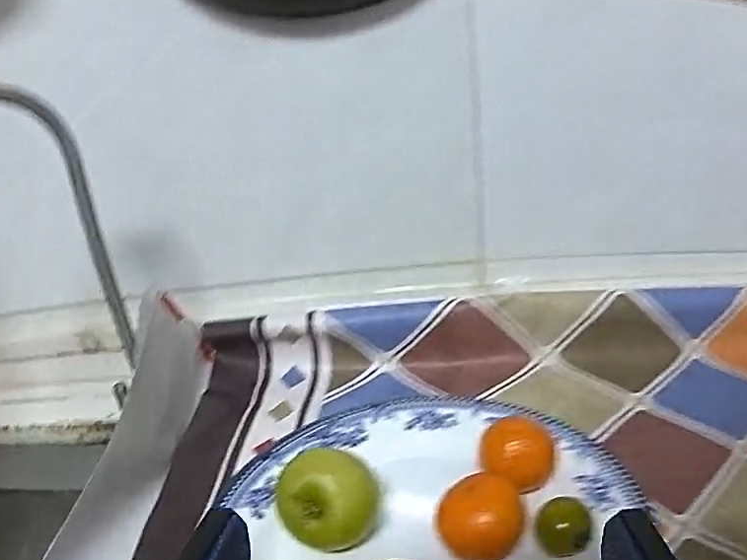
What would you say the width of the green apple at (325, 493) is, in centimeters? About 4.8 centimeters
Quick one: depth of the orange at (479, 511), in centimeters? About 25.8 centimeters
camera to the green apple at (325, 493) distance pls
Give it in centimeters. About 26.4 centimeters
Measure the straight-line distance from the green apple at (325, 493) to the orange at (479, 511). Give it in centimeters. About 6.9 centimeters
